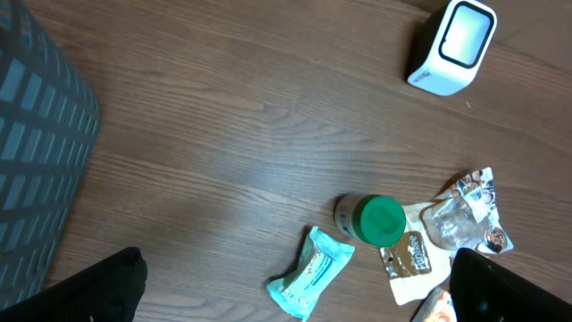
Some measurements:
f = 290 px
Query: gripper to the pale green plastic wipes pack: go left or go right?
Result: right
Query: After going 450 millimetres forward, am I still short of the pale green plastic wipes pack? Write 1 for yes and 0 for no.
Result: 0
